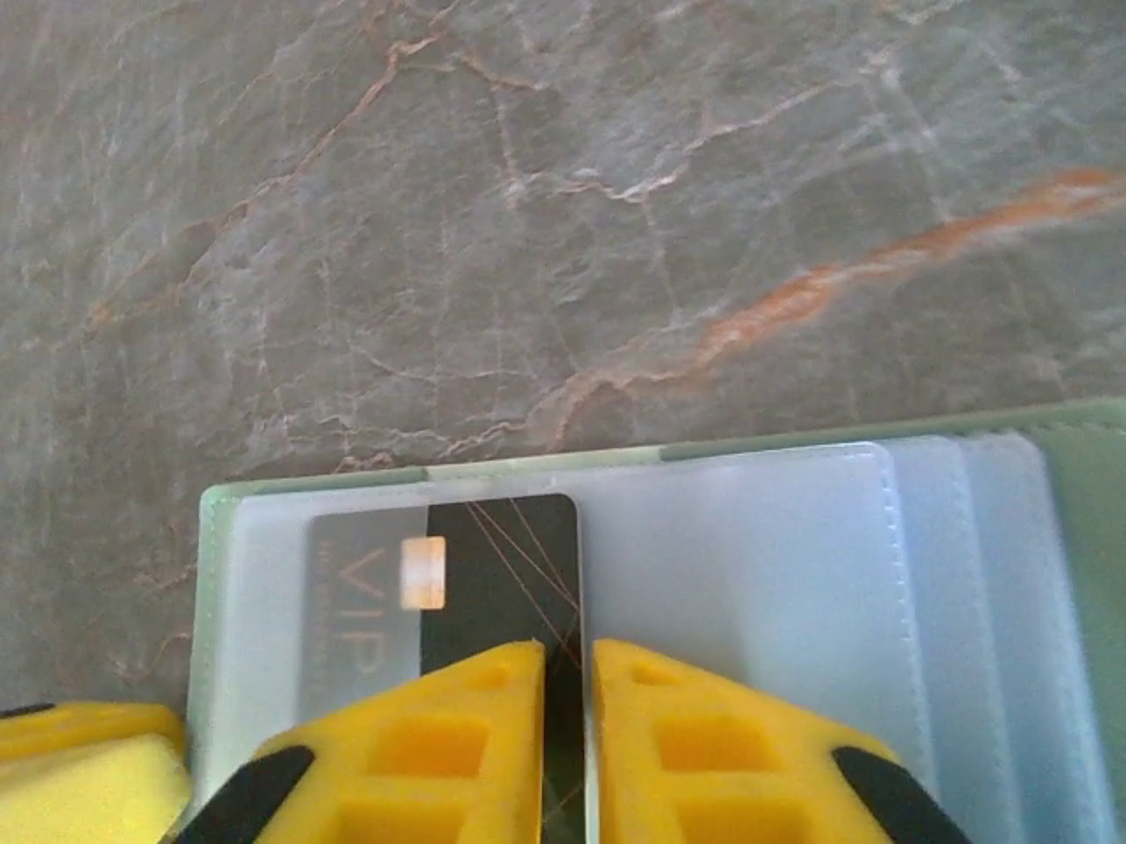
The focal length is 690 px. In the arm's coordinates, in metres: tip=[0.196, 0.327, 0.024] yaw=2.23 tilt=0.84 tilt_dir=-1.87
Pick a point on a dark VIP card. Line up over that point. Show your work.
Dark VIP card: at (416, 589)
Spot straight below the gripper: (578, 673)
Gap right in the image ≈ -0.028 m
Gap up in the image ≈ 0.011 m
Image right, in the arm's axes = (cos(yaw), sin(yaw)) = (cos(2.23), sin(2.23)) = (-0.612, 0.790)
Image up, in the arm's axes = (-sin(yaw), cos(yaw)) = (-0.790, -0.612)
Move = gap right × image right + gap up × image up = -0.028 × (-0.612, 0.790) + 0.011 × (-0.790, -0.612) = (0.008, -0.029) m
Goal = tip + move = (0.196, 0.327) + (0.008, -0.029) = (0.204, 0.298) m
Length of the move = √(0.008² + (-0.029)²) = 0.030 m
Lined up already (within 0.02 m)? 0.030 ≥ 0.02, so no
